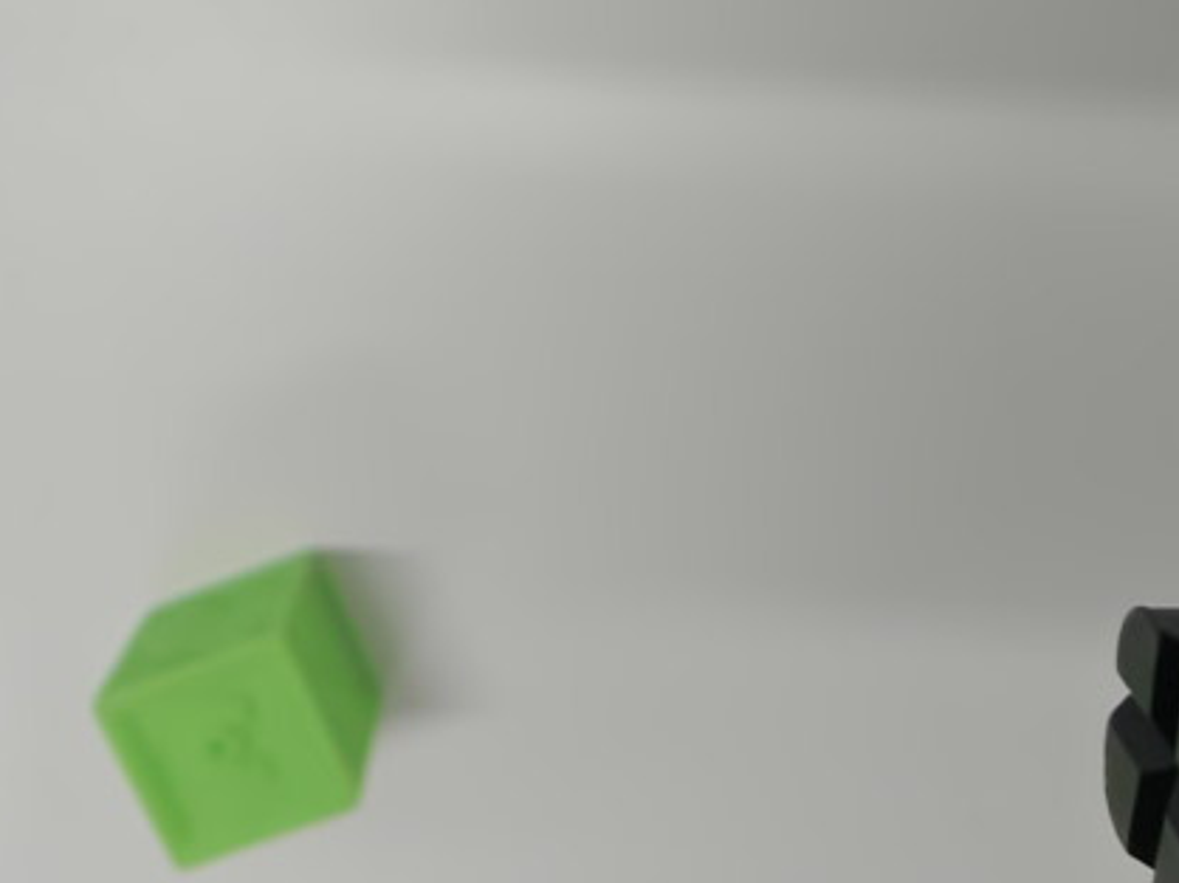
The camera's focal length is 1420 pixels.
Q1. How wide is the green block where the fingers would close on it in cm?
A1. 7.5 centimeters

